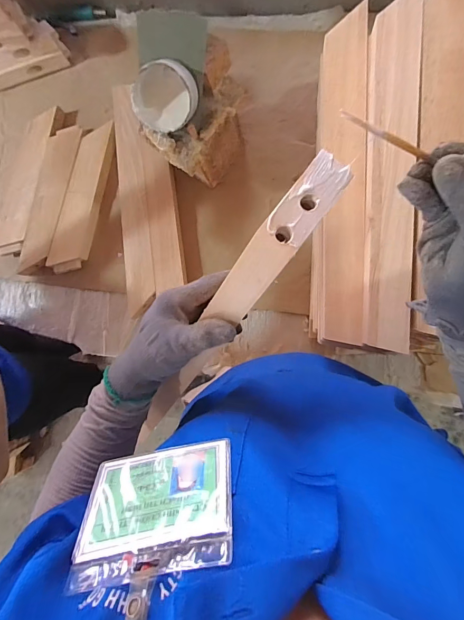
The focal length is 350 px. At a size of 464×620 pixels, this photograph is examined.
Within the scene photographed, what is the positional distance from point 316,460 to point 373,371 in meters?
0.405

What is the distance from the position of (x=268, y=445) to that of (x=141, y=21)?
0.525 metres

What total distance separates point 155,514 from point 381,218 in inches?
14.48

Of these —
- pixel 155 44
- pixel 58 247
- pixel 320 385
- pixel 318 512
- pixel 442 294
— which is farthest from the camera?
pixel 58 247

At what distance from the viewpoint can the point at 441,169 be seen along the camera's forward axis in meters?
0.219

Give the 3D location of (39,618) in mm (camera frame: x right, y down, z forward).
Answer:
(-100, 160, 192)

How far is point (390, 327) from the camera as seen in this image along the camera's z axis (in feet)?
1.303

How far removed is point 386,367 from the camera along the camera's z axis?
24.05 inches

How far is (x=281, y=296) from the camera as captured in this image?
0.642 m

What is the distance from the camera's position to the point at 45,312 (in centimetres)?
71.4

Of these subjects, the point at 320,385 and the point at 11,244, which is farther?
the point at 11,244

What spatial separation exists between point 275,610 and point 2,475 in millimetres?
400

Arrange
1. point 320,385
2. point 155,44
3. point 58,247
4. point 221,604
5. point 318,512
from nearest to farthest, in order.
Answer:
point 221,604 < point 318,512 < point 320,385 < point 155,44 < point 58,247

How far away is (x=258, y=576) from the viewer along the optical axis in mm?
177

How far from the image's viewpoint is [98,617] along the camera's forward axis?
0.191 meters

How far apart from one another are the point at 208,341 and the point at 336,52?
1.398 feet

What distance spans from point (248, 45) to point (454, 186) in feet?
1.983

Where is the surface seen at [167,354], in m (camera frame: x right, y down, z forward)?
(-0.056, 0.039, 0.309)

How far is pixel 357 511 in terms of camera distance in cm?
21.6

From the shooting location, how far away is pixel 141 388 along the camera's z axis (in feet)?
1.105

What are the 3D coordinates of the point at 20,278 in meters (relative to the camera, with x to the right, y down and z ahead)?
(-0.425, -0.063, 0.729)

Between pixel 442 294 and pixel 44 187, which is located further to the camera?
pixel 44 187

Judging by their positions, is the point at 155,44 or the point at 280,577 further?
the point at 155,44
